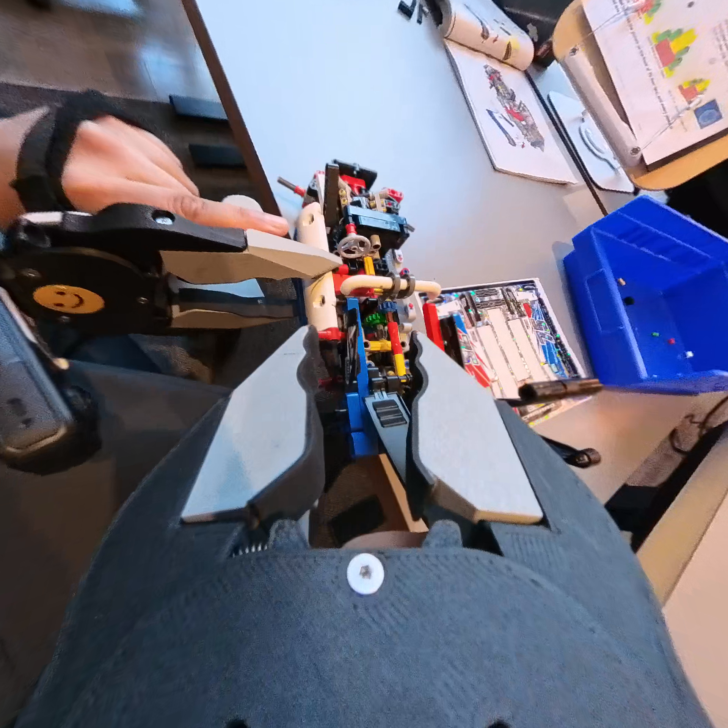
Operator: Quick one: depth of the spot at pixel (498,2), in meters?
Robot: 0.631 meters
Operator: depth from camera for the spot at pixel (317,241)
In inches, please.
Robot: 7.8 inches
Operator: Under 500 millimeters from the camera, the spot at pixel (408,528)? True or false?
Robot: True
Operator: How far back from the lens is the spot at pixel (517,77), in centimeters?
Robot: 54.0 centimeters
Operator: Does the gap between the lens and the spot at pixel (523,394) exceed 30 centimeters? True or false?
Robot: False
